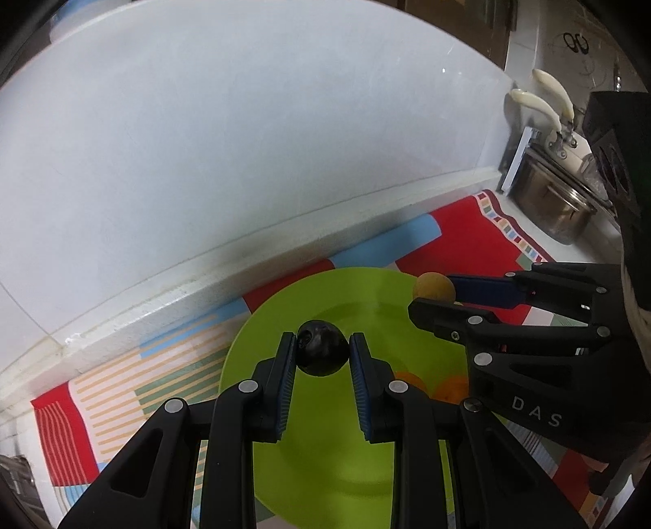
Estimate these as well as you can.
1. Say the depth of the surface at x=392, y=99. In millimeters, please. Answer in JSON.
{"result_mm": 167}
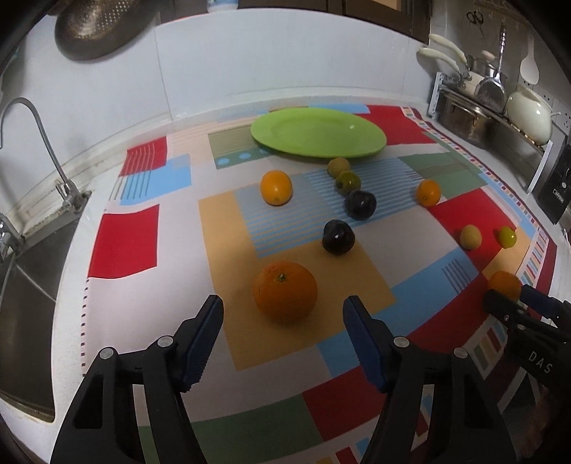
2. Say the depth of the surface at x=363, y=352. In millimeters, please. Answer in JSON.
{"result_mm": 79}
